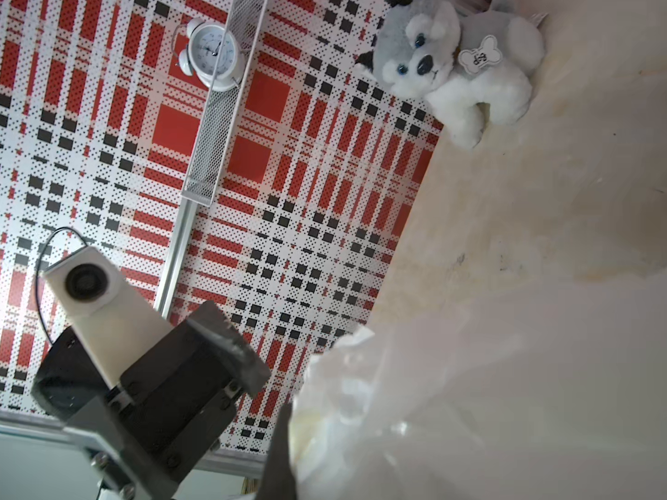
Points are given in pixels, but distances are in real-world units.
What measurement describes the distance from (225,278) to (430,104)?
0.48 metres

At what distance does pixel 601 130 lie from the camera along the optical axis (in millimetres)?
360

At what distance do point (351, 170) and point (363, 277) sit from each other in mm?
227

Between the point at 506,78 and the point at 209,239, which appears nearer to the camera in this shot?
the point at 506,78

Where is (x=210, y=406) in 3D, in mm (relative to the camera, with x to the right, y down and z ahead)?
(-78, 92, 185)

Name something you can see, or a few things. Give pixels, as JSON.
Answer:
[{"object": "bag", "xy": [472, 411]}]

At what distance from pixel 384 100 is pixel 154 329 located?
0.61 meters

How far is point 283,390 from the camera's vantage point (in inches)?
28.61

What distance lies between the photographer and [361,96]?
634mm

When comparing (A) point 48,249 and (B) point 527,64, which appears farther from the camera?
(A) point 48,249

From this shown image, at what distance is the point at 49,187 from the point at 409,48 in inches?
25.04

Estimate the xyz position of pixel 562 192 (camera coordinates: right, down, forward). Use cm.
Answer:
(25.2, -6.0, 37.7)

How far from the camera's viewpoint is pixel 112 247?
555 millimetres

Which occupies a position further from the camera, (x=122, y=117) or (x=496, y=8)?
(x=496, y=8)

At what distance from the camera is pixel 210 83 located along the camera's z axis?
1.500 feet

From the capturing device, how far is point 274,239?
64.5 cm

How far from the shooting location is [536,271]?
1.233ft

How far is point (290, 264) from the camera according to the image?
667 millimetres
